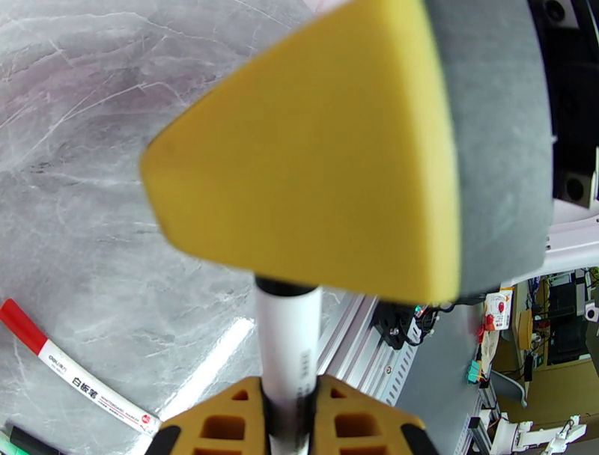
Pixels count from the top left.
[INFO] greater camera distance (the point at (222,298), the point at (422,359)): the point at (422,359)
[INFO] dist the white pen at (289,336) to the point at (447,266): 4.1 cm
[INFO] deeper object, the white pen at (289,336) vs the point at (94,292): the point at (94,292)
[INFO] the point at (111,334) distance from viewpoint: 17.9 cm
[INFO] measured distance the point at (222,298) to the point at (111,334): 9.4 cm
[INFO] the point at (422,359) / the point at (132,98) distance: 49.7 cm
